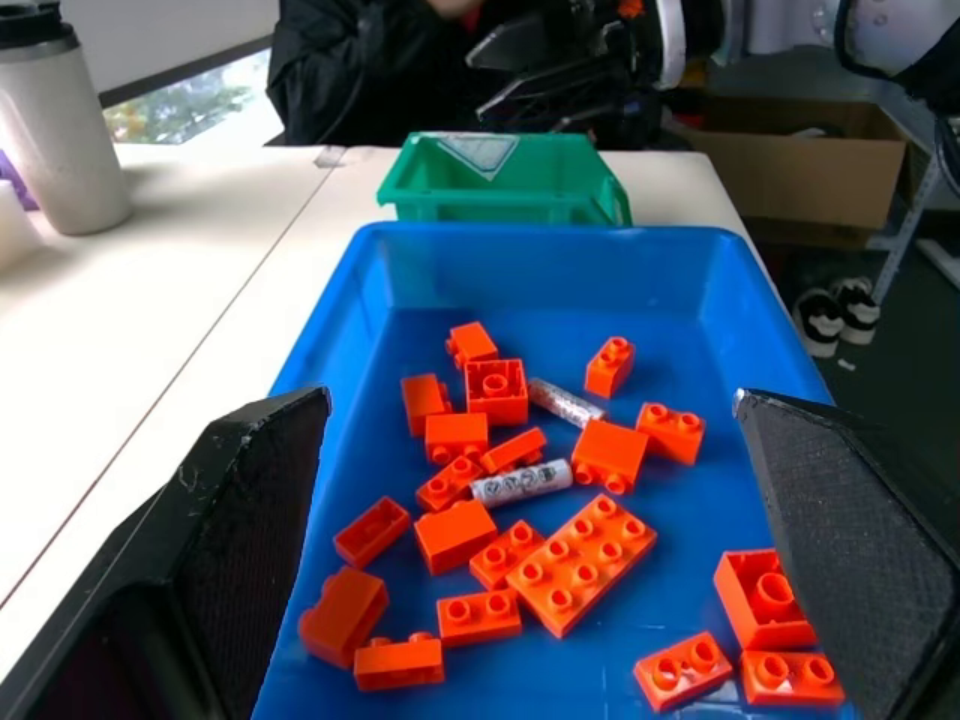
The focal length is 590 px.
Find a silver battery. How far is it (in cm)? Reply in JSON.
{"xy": [545, 479], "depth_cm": 26.0}
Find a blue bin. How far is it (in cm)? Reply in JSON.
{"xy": [711, 353], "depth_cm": 33.8}
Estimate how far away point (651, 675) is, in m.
0.197
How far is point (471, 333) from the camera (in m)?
0.335
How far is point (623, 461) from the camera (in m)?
0.264
